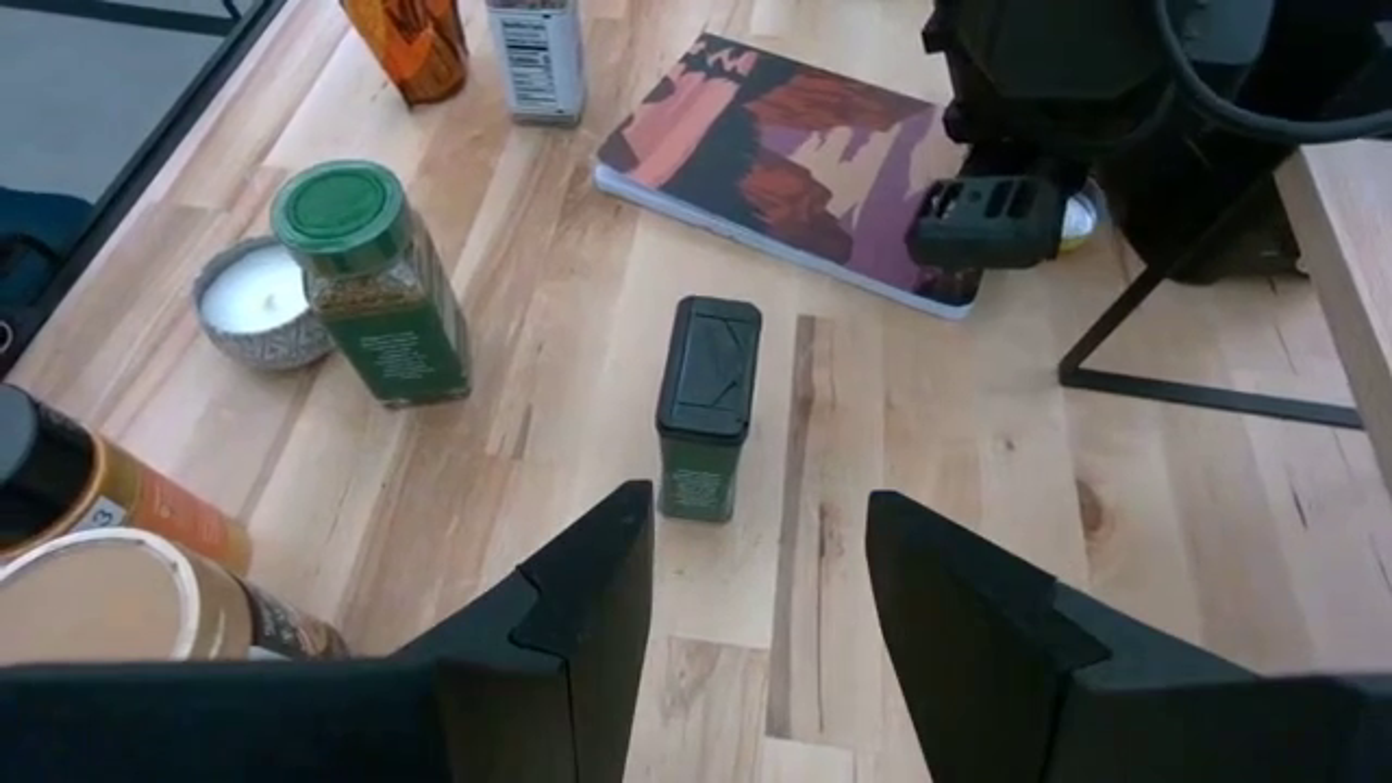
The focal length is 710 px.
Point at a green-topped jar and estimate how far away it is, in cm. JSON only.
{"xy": [373, 283], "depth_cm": 25.3}
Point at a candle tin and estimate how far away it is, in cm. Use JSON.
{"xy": [249, 294], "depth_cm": 31.8}
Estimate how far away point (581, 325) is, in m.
0.353
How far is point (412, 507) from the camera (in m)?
0.302
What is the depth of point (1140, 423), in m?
0.335
